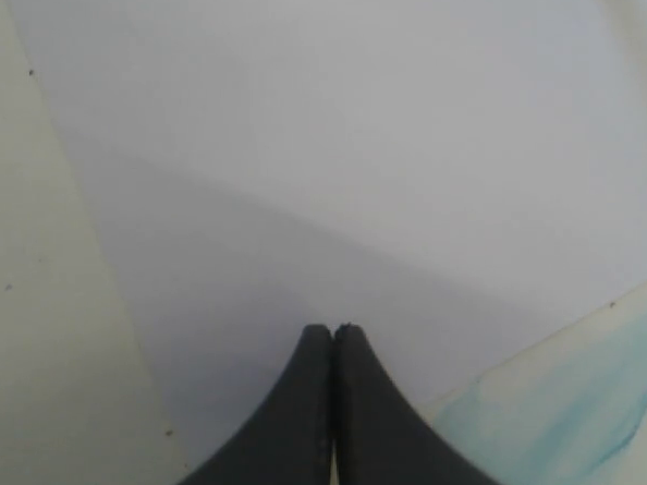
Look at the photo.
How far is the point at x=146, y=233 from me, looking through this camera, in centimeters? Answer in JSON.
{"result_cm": 13.4}
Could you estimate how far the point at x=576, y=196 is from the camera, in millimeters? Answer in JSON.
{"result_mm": 169}
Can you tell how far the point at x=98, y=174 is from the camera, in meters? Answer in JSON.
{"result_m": 0.135}
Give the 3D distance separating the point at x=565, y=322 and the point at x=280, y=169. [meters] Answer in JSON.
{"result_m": 0.093}
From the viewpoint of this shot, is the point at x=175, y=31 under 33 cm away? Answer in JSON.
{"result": true}
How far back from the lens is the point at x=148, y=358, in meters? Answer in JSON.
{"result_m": 0.127}
